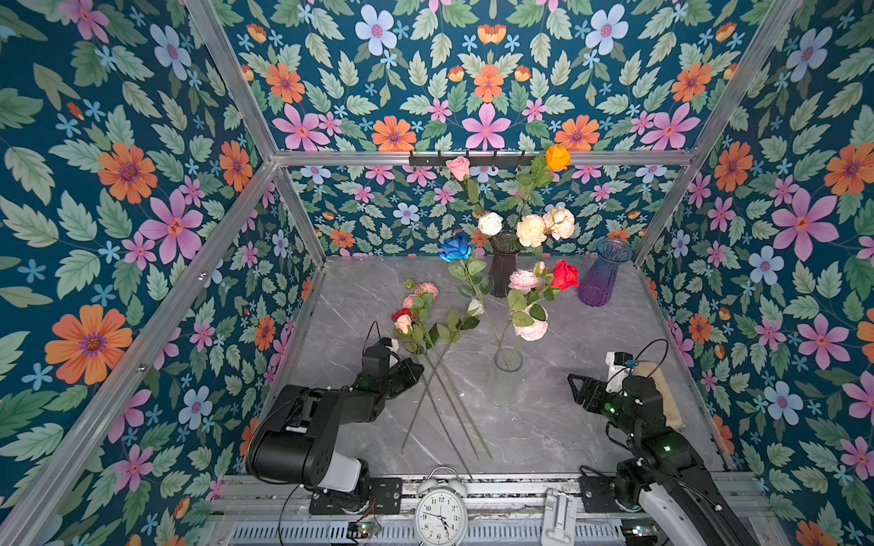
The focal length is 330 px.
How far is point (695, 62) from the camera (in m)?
0.78
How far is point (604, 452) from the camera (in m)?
0.81
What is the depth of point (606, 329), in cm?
103.7
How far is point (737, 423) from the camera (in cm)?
82.4
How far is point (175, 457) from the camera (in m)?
0.66
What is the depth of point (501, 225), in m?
0.72
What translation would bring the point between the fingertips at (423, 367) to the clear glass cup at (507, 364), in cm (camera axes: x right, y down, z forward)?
21.9, -4.2, -14.6
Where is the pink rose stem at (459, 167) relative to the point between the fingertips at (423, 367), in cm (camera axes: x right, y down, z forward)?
10.2, -53.0, -9.3
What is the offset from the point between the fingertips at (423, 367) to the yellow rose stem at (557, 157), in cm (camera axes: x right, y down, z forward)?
35.7, -56.1, -7.8
